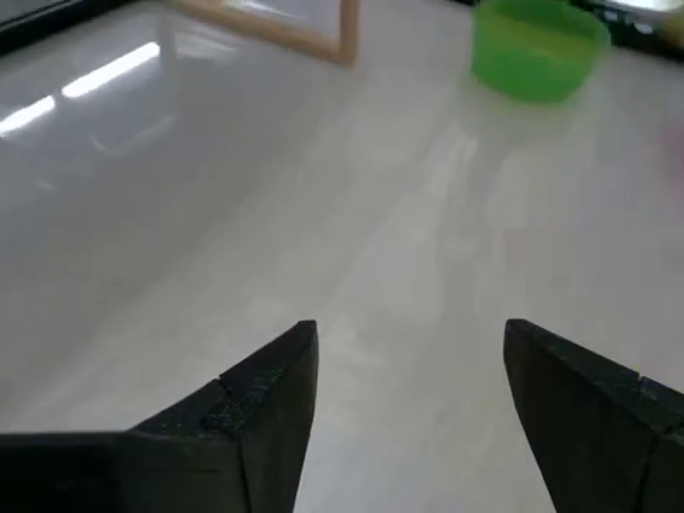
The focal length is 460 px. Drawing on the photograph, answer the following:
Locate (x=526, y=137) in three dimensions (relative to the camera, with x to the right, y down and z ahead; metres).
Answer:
(0.163, -0.105, 0.397)

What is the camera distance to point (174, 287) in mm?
281

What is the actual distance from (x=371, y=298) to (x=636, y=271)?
18.3 cm

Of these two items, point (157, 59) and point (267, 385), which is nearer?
point (267, 385)

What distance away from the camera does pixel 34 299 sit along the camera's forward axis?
271 millimetres

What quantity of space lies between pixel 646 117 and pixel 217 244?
41.7 centimetres

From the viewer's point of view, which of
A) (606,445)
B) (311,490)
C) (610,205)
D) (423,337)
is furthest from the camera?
(610,205)

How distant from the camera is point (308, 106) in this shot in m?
0.415

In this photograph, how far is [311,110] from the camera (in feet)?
1.345

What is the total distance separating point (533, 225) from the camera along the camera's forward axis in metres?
0.325

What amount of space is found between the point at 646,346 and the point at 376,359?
0.161m

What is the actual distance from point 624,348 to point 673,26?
16.49 inches

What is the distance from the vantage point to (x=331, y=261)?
297mm

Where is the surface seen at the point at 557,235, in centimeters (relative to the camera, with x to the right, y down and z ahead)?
(15.4, -1.5, 31.9)

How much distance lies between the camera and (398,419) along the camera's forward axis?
0.231 metres

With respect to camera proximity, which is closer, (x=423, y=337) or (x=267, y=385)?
(x=267, y=385)

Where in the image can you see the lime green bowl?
(537, 50)

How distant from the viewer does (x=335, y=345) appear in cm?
25.8
